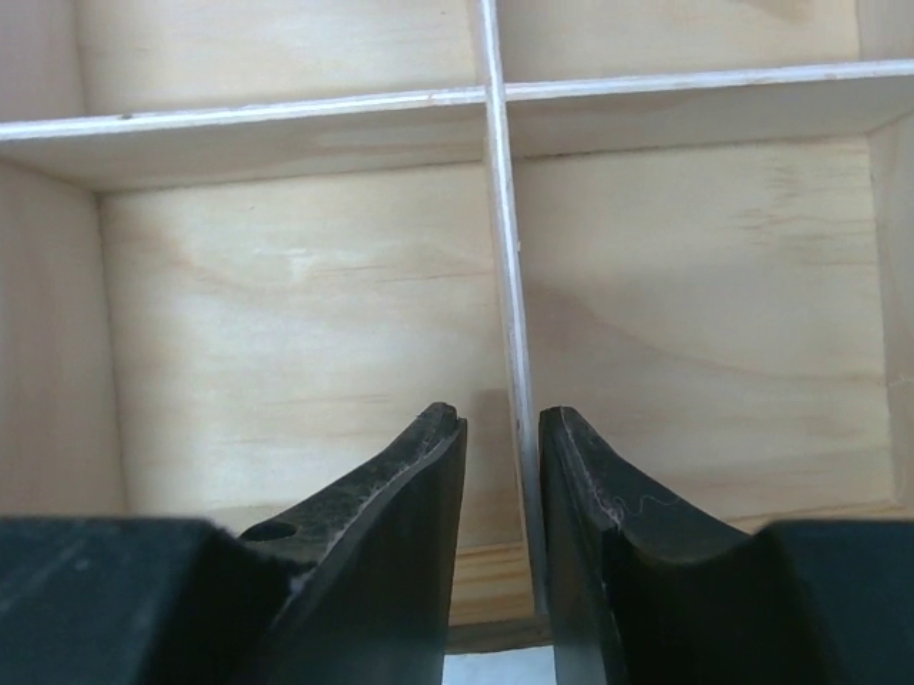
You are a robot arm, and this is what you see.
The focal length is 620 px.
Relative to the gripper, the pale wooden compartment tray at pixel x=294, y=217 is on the left.
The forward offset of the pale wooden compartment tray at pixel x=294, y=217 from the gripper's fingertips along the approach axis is 5.3cm.
